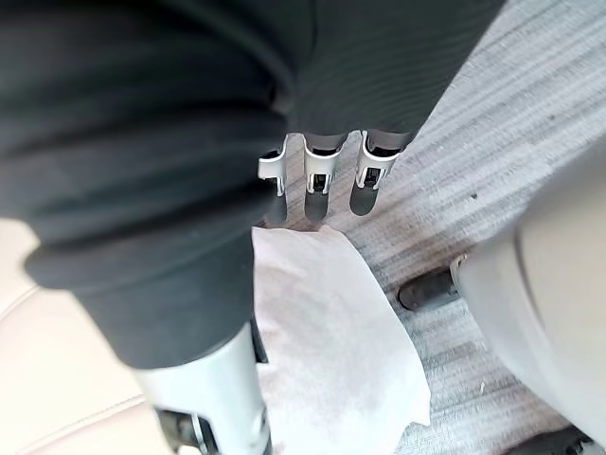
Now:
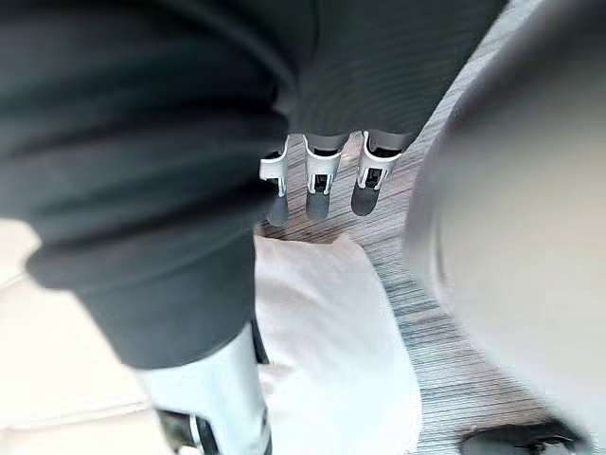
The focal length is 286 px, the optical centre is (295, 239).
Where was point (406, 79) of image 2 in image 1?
on the gripper
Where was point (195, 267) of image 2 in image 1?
on the gripper
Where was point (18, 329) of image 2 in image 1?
[21, 355]
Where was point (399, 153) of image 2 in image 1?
on the gripper
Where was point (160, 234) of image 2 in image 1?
on the gripper
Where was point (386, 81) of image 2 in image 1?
on the gripper
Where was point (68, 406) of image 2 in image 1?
[73, 414]
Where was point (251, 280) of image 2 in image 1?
on the gripper
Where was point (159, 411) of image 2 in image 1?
on the gripper
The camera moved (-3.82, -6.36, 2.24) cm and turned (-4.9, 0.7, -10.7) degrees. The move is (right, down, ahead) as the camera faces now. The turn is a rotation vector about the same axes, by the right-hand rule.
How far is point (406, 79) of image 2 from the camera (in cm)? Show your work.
In image 1: it moves with the camera, so can't triangulate
Depth ≈ 6.9 cm
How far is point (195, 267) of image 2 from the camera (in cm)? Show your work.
In image 1: it moves with the camera, so can't triangulate
Depth ≈ 5.7 cm
